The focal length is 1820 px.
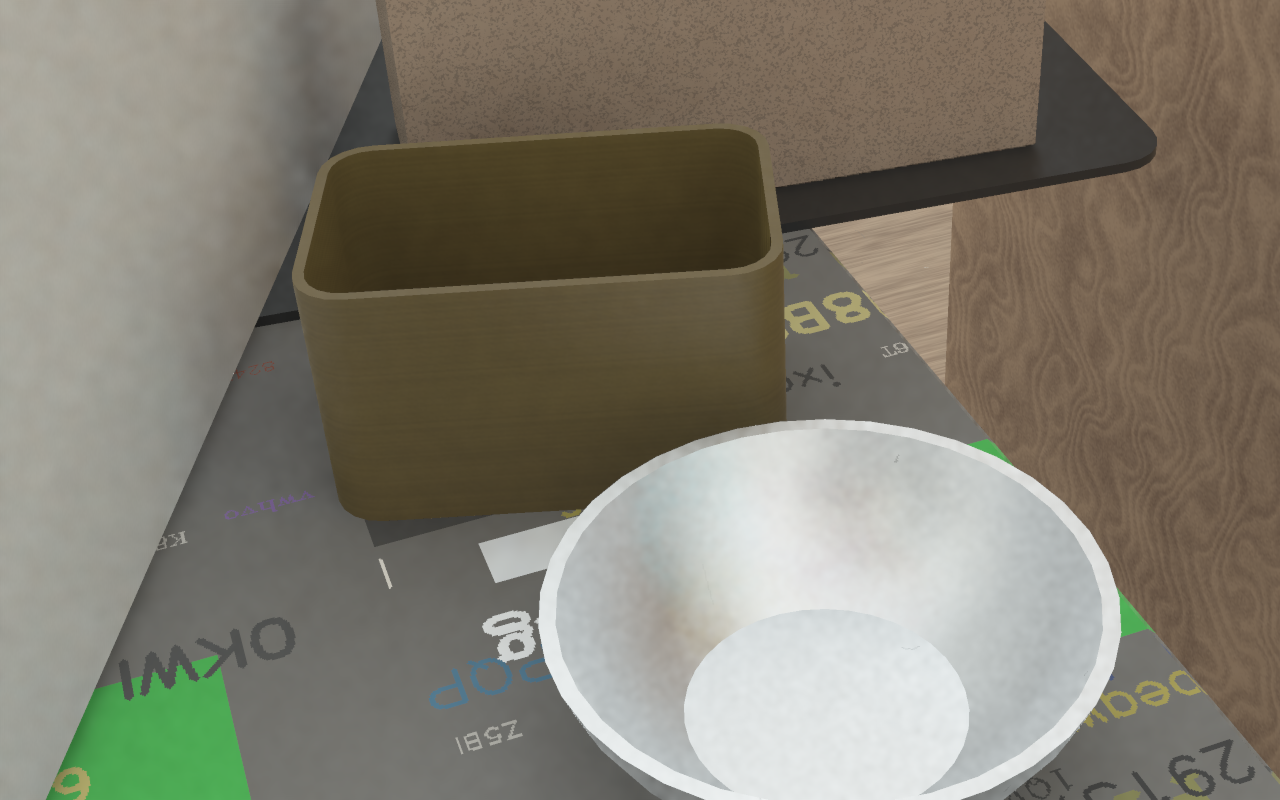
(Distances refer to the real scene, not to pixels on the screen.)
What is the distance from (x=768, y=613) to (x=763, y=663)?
0.043ft

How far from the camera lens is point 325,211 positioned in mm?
393

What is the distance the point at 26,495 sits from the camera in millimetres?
322

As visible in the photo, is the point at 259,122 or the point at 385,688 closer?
the point at 385,688

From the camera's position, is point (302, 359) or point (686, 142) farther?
point (302, 359)

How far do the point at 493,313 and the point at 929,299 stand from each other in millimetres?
1180

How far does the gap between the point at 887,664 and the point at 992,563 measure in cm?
2.8

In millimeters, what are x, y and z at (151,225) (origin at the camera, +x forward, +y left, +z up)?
(382, 103, 37)

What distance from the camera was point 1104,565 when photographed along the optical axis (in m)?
0.319

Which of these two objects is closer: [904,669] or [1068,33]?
[904,669]

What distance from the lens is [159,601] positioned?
375 millimetres

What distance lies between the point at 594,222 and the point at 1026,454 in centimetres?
79.8

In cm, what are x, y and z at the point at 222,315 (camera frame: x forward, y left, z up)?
(42.6, 9.8, 2.0)

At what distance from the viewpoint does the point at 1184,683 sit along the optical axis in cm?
33.9

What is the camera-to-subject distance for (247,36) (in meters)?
0.445

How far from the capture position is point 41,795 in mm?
328

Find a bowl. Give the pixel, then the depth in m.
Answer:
(829,618), 0.353 m

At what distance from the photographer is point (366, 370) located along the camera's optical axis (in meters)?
0.367
